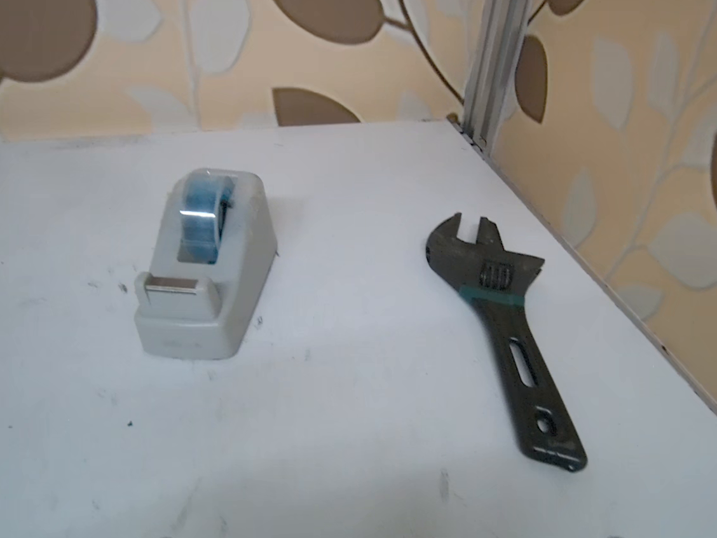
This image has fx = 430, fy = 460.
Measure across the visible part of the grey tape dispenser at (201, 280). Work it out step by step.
True size ≈ 12.9 cm
Edges: (172, 357), (243, 171)
Apparent size = sqrt((243 - 172)^2 + (357 - 171)^2) = 199 px
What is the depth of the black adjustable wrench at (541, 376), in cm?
27.6
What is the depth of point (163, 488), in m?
0.199
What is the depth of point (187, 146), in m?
0.448
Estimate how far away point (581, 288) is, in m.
0.344
